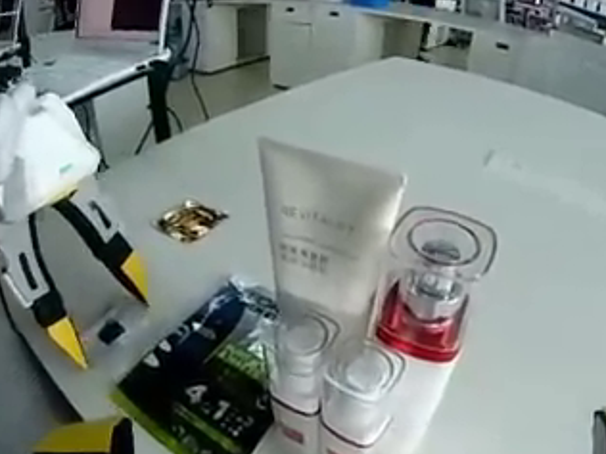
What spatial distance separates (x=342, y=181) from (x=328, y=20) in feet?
9.449

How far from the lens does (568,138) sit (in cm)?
66.3

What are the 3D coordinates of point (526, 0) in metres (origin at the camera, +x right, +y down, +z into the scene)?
(2.445, -2.661, 3.603)

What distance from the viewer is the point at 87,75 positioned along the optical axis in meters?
0.522

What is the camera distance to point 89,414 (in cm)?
24.3

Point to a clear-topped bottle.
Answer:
(419, 338)

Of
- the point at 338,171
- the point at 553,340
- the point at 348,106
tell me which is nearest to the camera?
the point at 338,171

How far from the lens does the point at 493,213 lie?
441mm

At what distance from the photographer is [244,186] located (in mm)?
491

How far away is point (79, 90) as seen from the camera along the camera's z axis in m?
0.471

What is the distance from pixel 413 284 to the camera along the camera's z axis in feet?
0.476

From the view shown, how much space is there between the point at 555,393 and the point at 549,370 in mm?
22

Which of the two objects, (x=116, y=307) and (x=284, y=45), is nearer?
(x=116, y=307)

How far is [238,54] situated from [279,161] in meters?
3.915

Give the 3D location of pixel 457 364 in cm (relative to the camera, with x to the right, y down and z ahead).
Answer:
(11.4, 10.5, 27.6)

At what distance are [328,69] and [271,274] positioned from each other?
2.739 metres

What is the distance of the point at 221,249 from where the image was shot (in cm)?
39.3

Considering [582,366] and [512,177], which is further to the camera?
[512,177]

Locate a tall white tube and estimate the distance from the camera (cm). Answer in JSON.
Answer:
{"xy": [325, 234], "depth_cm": 15.8}
